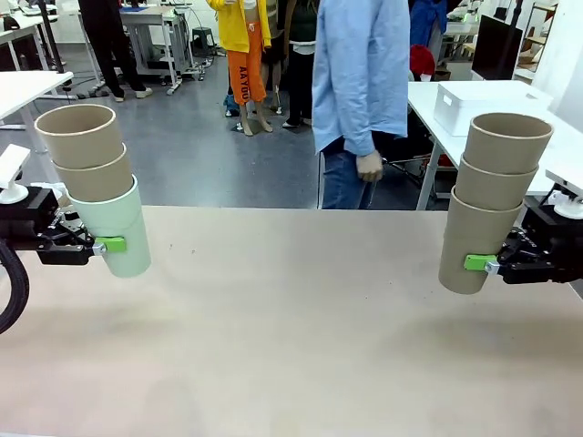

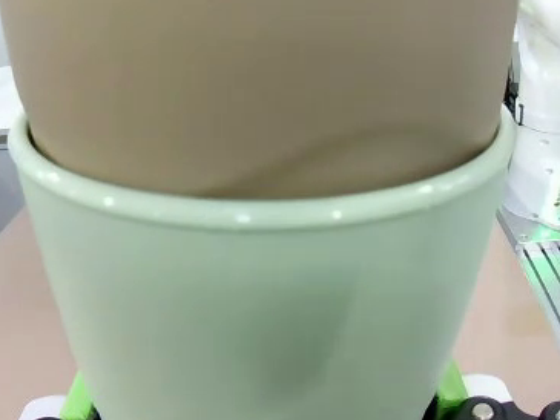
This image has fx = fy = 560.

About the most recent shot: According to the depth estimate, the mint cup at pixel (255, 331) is sixty-seven millimetres from the camera.
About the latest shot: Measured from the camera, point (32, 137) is sixty-eight millimetres away.
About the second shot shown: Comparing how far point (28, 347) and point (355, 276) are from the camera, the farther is point (28, 347).
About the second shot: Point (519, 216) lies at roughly eight hundred sixty-four millimetres from the camera.
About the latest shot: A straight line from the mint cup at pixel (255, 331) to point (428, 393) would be forty-three millimetres long.
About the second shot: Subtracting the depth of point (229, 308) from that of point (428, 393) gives twenty-eight millimetres.
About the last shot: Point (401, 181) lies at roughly sixty-four millimetres from the camera.
